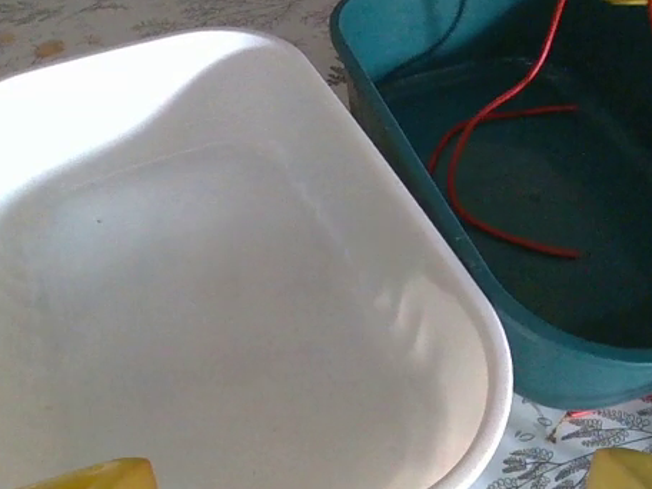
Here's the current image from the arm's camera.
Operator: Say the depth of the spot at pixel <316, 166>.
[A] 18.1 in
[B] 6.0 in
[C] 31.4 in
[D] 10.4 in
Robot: [D]
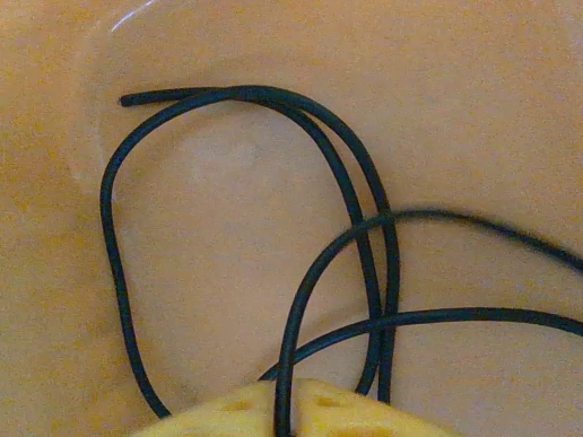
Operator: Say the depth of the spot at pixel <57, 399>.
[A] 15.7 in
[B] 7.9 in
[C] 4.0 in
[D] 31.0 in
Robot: [C]
